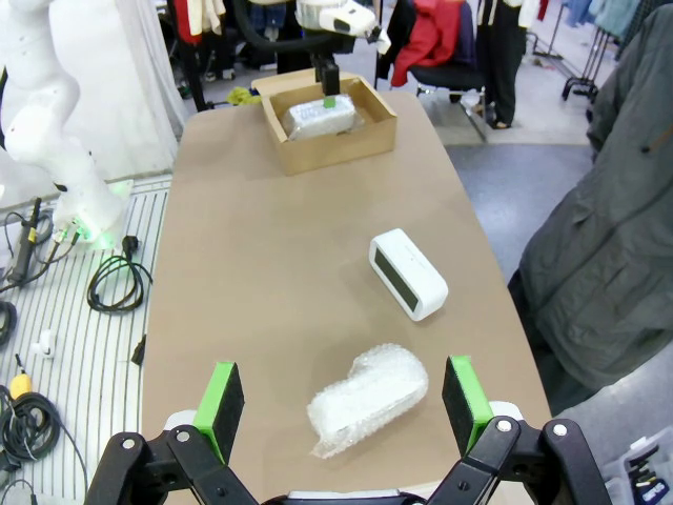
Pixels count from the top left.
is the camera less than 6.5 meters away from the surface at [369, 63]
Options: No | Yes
Yes
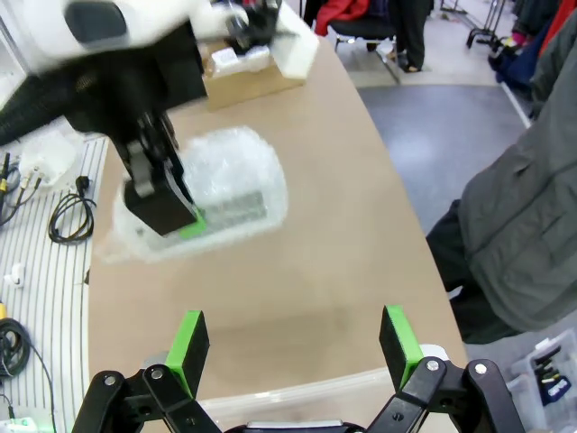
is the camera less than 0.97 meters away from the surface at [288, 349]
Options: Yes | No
Yes
